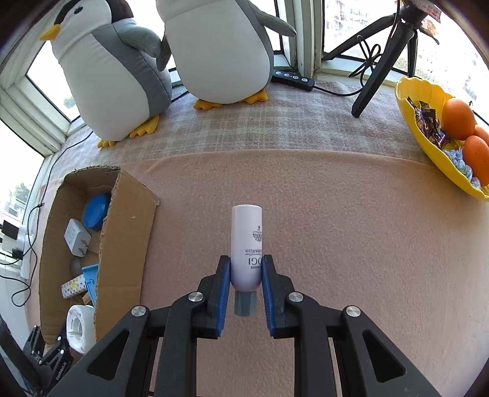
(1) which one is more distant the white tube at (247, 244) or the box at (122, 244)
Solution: box
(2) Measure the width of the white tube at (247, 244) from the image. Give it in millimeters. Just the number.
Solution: 19
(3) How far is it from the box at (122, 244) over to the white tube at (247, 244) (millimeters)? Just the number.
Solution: 110
